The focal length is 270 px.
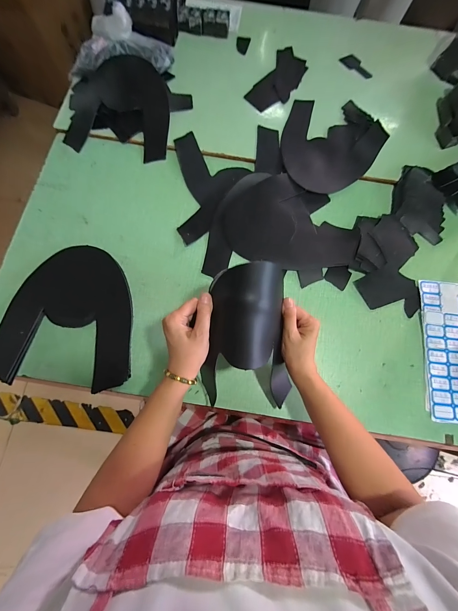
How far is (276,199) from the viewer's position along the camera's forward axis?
563 millimetres

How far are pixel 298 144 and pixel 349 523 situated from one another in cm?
67.2

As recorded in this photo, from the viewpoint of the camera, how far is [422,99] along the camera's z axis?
2.139 feet

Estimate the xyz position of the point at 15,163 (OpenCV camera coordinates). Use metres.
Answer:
(-1.176, -0.781, 1.481)

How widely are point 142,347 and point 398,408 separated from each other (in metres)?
0.473

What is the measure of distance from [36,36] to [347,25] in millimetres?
1339

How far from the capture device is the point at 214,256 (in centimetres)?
54.3

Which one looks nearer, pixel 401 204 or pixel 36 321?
pixel 36 321

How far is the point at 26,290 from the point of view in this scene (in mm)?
488

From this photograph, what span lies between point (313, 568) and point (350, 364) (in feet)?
1.183

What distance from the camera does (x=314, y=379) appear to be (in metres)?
0.396

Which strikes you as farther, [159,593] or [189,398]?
[189,398]

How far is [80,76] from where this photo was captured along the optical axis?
638 millimetres

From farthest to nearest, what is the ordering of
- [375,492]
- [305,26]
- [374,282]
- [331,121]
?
[305,26] > [331,121] > [374,282] > [375,492]

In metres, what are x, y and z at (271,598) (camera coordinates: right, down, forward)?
(0.027, 0.185, 0.170)

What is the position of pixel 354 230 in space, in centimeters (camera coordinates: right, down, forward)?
(26.0, -15.4, 55.7)

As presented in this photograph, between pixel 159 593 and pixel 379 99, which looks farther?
pixel 379 99

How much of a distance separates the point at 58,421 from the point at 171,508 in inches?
45.91

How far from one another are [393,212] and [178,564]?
66.4 cm

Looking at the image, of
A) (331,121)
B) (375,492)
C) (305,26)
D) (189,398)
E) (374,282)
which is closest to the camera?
(375,492)

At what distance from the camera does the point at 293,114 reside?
635 mm

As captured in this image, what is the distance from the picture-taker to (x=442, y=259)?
1.842 ft

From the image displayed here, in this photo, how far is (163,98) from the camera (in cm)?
60.7
